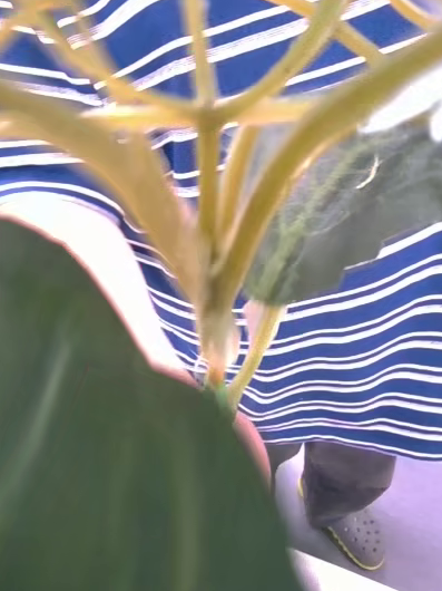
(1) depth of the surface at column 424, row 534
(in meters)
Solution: 1.135 meters
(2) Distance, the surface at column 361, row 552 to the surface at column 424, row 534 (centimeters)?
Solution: 18.6 centimeters
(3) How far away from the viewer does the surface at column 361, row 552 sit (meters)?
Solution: 1.088 meters
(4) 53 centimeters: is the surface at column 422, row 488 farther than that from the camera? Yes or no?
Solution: yes
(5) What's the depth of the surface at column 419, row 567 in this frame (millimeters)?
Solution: 1082 millimeters
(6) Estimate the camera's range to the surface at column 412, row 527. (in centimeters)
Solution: 114.8 centimeters
